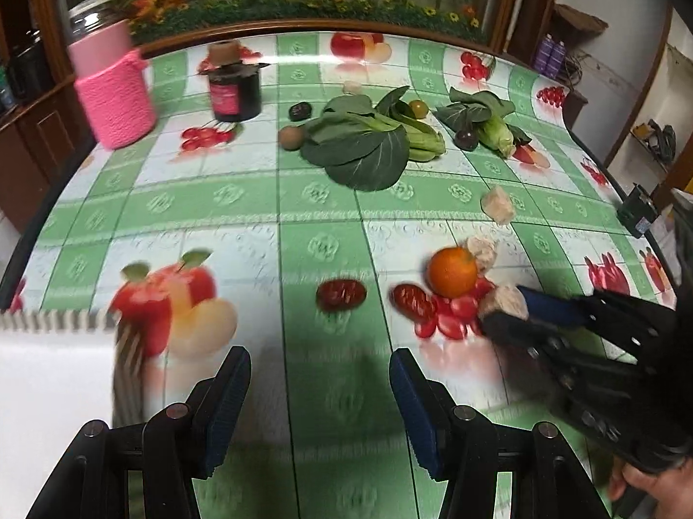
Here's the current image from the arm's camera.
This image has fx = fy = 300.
If you cut the photo vertically between the pale knobbly fruit at (497,205) and the glossy dark red date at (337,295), would the glossy dark red date be on the left-hand piece? yes
Taking x to grow rightward, would the offset dx = x_centre - x_object for the pink knitted jar be negative or positive? positive
Want the pale knobbly fruit at (497,205) closer to the image centre? Push it from which side, left or right? right
After a 180-degree roll of the camera about its lens axis, is the pink knitted jar pictured to the right or left of the glossy dark red date? right
If rows were numbered upward starting from the bottom edge, which of the pink knitted jar or the glossy dark red date would be in a higher-numbered row? the pink knitted jar
